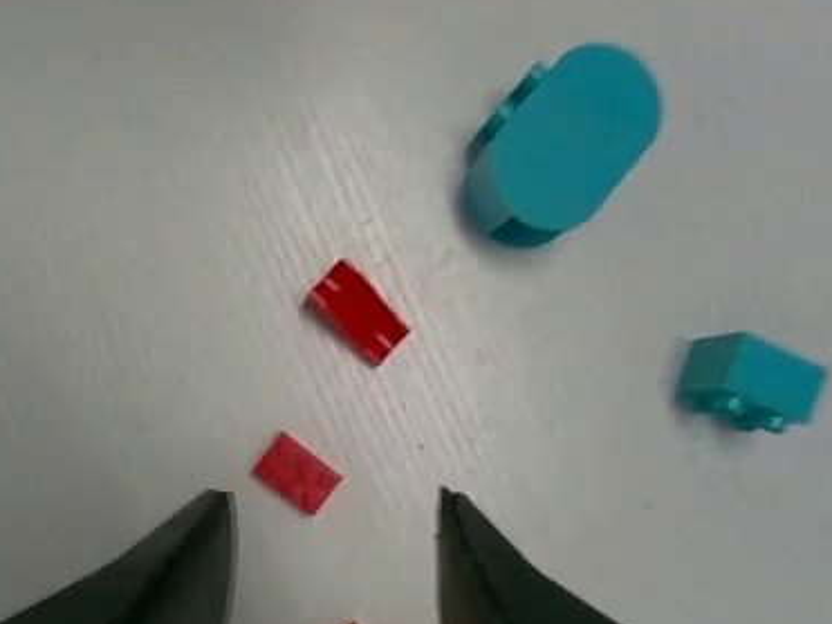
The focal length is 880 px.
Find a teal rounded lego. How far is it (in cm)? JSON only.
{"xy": [572, 131], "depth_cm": 26.3}
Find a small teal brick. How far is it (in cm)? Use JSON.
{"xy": [745, 380], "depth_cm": 27.1}
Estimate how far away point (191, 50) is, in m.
0.279
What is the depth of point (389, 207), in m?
0.287
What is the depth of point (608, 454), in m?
0.297
